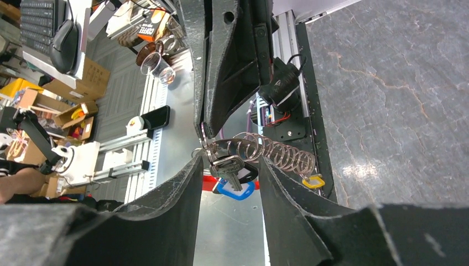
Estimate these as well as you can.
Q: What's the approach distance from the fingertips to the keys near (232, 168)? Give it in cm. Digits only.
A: 0.9
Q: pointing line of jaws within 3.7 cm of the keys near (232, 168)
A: Yes.
